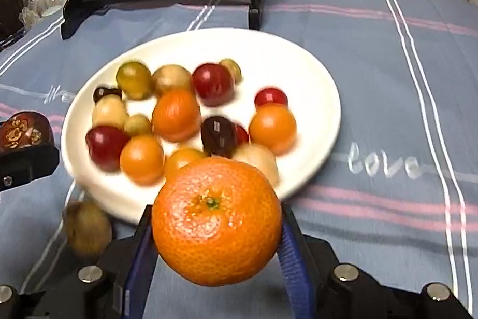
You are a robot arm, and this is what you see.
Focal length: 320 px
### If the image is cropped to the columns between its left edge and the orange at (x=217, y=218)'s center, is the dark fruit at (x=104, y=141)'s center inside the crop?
Yes.

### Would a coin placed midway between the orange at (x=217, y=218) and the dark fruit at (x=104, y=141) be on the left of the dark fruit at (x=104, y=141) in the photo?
No.

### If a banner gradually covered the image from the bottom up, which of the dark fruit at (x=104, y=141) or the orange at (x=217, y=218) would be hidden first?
The orange.

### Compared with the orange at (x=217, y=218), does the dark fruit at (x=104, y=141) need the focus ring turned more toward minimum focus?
No.

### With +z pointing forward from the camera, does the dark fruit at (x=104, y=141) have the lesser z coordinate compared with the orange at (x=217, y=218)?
No.

